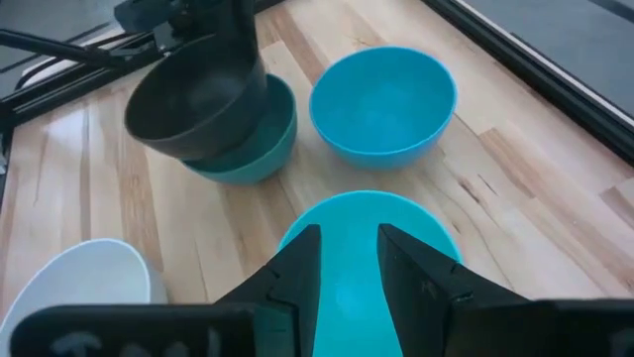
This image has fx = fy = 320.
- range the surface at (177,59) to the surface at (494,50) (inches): 15.8
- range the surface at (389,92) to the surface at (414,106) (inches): 1.4
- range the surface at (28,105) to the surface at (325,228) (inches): 24.5
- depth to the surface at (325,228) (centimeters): 29.5
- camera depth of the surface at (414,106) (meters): 0.383
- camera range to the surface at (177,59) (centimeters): 36.0
